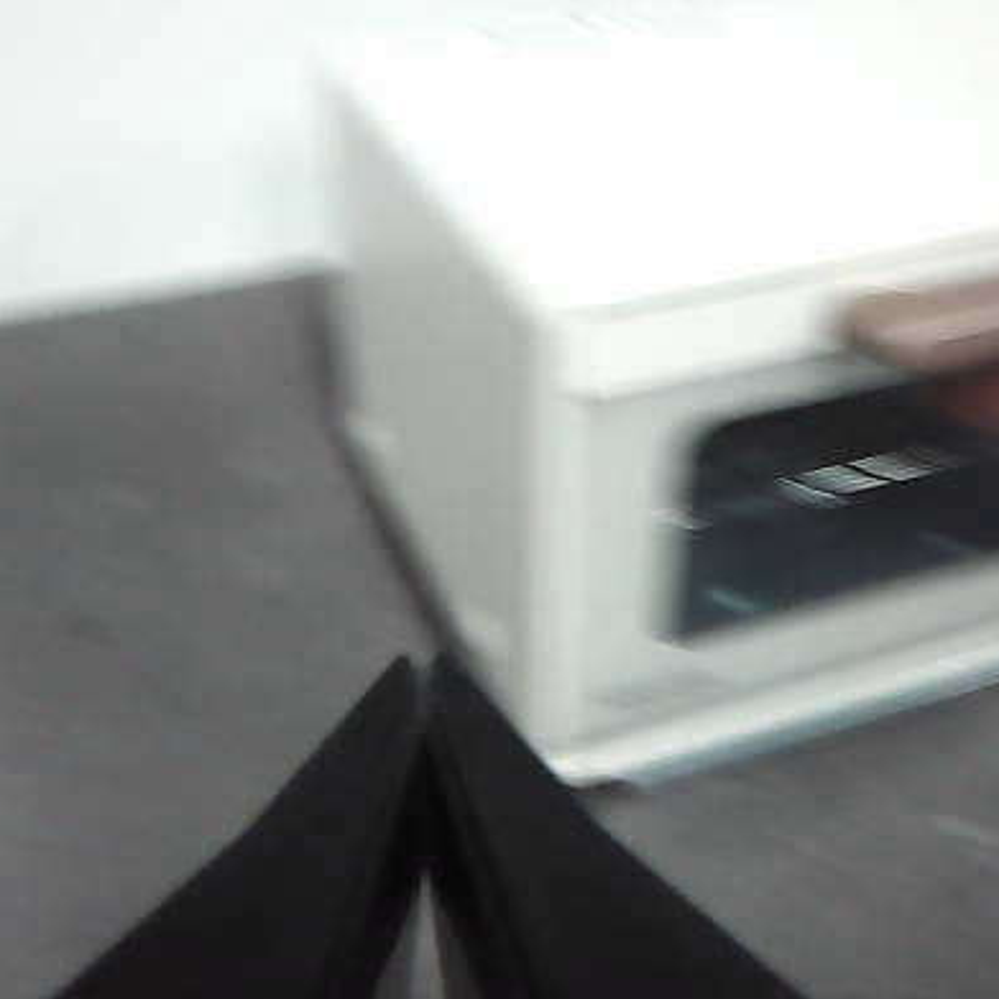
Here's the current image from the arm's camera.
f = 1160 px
Question: How far must the end effector move forward until its tips are level with the cream toaster oven at column 783, row 330? I need it in inches.
Answer: 7.6 inches

Question: Give the horizontal offset in the image from the fingertips to the cream toaster oven at column 783, row 330. I need it in inches.
Answer: right by 3.7 inches

